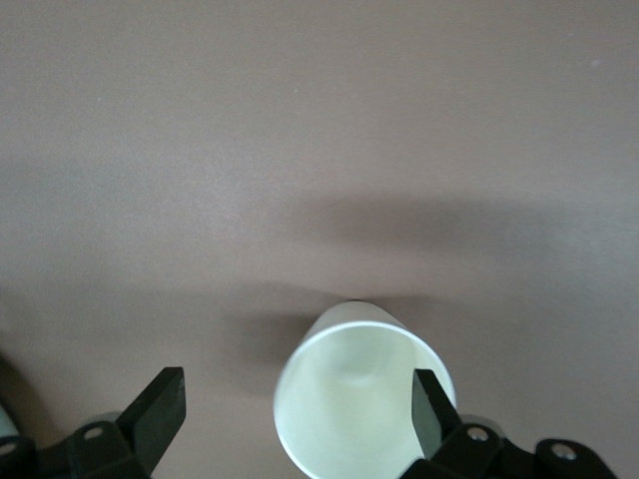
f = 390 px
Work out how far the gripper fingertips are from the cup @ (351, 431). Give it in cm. 5.7 cm.
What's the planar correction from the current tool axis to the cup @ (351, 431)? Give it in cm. Right 2.5 cm, down 3.8 cm.
